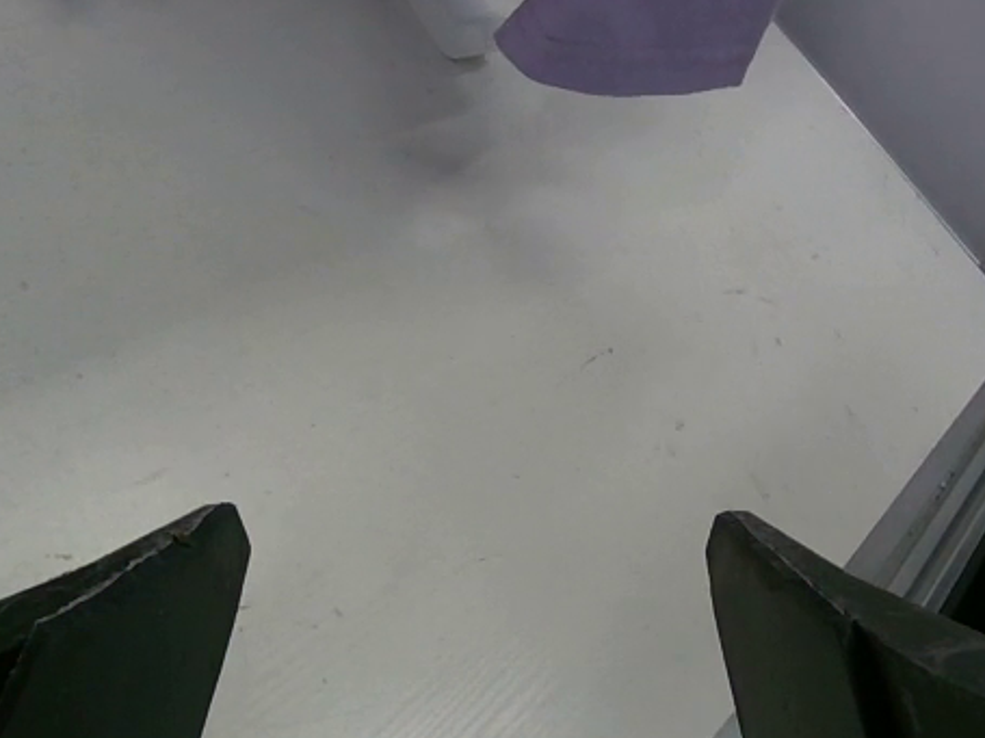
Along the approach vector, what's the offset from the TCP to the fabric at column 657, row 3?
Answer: 0.232 metres
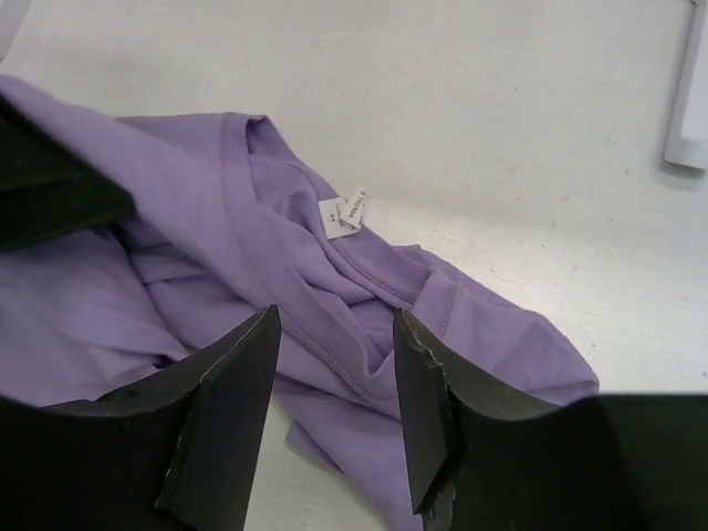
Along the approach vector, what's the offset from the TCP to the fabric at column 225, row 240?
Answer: 0.081 metres
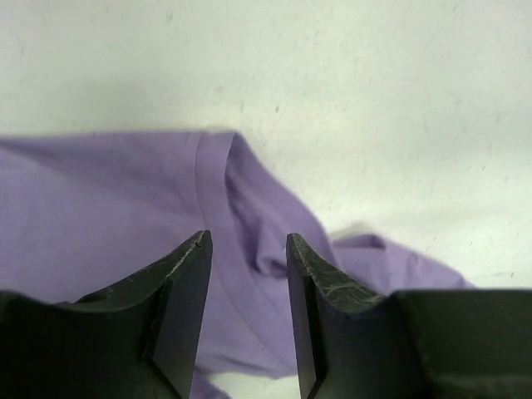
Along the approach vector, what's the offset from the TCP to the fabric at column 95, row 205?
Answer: 0.051 metres
